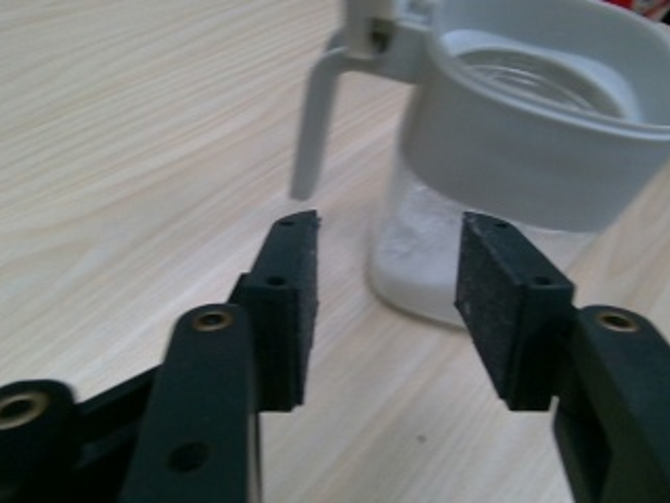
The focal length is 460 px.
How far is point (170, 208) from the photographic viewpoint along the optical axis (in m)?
0.21

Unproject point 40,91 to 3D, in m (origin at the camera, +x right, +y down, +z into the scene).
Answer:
(-0.156, -0.085, 0.249)

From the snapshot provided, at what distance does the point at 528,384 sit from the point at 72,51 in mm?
306

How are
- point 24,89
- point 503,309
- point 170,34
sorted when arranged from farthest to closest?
point 170,34, point 24,89, point 503,309

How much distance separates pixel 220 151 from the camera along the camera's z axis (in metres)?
0.23

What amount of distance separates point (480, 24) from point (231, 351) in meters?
0.15

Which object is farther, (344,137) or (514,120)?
(344,137)

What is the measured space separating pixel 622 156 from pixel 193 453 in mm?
116

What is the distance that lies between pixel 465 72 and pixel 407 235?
0.07 meters

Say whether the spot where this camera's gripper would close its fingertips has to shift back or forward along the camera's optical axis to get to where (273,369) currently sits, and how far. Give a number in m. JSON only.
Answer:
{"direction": "back", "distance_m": 0.028}

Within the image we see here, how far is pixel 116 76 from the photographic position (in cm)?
26.4

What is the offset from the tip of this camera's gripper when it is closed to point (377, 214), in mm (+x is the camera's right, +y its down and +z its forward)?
(5, -20, 109)

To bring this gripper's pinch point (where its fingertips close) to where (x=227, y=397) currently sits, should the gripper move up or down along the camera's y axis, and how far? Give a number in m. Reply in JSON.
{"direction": "down", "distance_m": 0.017}

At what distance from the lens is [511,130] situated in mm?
111

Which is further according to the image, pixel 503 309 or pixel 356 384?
pixel 356 384

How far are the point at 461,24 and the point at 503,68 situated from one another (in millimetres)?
22

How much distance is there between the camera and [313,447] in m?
0.15

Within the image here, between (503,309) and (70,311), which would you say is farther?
(70,311)

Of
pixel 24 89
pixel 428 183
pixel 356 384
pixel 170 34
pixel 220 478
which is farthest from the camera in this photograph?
pixel 170 34

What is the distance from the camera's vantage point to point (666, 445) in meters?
0.05

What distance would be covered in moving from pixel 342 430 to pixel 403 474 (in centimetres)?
2.4

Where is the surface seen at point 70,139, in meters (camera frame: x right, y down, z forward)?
(-0.130, -0.055, 0.229)

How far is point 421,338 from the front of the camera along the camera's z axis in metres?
0.18

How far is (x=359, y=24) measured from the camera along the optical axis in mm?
117

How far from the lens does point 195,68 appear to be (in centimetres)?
27.8

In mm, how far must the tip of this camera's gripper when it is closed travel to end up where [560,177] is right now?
49

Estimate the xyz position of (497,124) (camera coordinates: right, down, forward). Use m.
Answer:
(0.041, -0.032, 0.112)
